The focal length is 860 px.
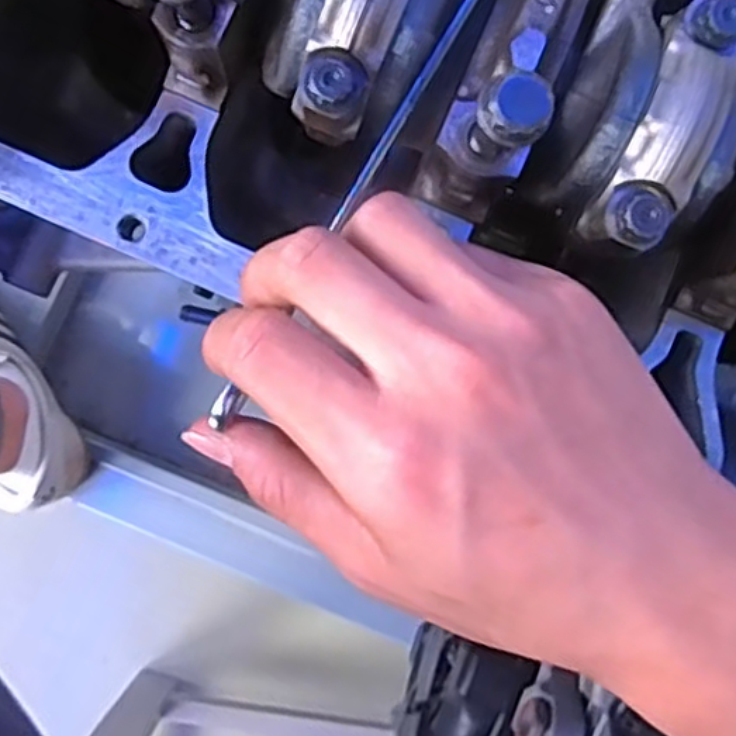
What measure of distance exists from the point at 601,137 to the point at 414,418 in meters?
0.096

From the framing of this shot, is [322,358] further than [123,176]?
No

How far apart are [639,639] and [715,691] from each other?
0.020 meters

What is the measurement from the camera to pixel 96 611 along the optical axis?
95.9 cm

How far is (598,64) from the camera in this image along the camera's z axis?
0.770 ft

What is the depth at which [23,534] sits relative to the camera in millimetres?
976

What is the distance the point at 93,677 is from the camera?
3.080ft

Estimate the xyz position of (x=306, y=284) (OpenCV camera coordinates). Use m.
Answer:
(-0.014, -0.020, 0.200)

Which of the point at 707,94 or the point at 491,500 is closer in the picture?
the point at 491,500

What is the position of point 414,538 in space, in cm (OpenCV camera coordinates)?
(1.0, 3.5, 19.4)

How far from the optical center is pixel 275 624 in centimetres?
93.5

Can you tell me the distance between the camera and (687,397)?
10.96 inches

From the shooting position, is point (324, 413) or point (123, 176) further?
point (123, 176)

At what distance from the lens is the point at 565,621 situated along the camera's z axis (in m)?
0.204

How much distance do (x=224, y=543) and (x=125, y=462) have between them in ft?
0.373

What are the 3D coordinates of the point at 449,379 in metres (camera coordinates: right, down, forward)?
(0.017, 0.001, 0.188)

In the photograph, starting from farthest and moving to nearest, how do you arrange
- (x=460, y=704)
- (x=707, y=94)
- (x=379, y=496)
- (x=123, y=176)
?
(x=460, y=704), (x=123, y=176), (x=707, y=94), (x=379, y=496)

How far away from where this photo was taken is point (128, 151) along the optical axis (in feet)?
0.866

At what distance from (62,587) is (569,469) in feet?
2.884

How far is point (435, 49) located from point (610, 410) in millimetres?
103

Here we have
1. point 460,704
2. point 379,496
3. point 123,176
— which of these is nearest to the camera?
point 379,496

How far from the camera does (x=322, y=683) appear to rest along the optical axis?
3.048 ft
